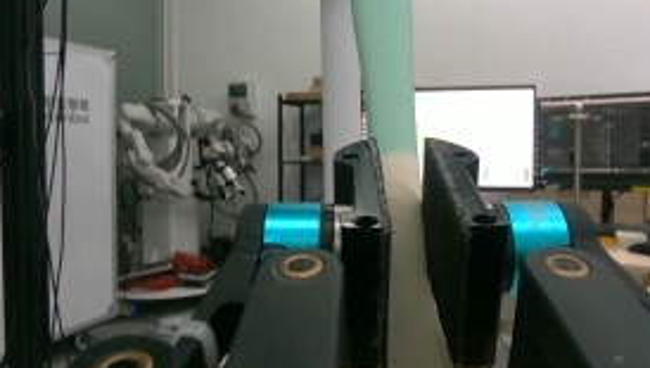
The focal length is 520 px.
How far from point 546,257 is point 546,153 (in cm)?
181.9

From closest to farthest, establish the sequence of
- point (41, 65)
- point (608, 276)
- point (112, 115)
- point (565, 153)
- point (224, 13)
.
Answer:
point (608, 276)
point (41, 65)
point (565, 153)
point (112, 115)
point (224, 13)

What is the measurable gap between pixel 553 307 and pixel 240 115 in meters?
3.457

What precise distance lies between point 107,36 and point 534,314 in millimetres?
3400

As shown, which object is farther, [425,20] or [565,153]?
[425,20]

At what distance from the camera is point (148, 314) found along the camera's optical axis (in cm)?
270.4

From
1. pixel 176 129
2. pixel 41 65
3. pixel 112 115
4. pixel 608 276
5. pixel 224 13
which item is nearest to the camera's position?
pixel 608 276

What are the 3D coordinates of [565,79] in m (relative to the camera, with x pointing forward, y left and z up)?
(2.566, -1.237, 0.536)

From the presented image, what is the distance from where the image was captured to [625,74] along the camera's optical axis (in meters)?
2.464

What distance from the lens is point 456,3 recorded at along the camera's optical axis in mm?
2731

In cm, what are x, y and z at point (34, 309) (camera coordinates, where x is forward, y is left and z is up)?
(139.8, 76.1, -32.9)

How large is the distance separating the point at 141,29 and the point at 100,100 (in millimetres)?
1209

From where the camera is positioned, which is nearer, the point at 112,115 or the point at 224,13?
the point at 112,115

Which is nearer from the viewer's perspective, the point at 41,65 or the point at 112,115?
the point at 41,65

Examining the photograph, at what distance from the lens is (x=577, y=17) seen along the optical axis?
251.5 cm

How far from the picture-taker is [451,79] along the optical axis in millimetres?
2778

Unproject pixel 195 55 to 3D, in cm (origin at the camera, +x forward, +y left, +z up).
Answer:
(354.4, 87.9, 88.1)

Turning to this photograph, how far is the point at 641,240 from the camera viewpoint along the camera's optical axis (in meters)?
1.457

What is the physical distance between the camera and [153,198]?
2.953 meters

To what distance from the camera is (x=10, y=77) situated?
4.321 ft

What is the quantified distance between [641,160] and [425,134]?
69.0 centimetres

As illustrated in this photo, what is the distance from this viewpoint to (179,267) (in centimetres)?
290.0

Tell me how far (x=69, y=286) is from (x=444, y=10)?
2260 mm
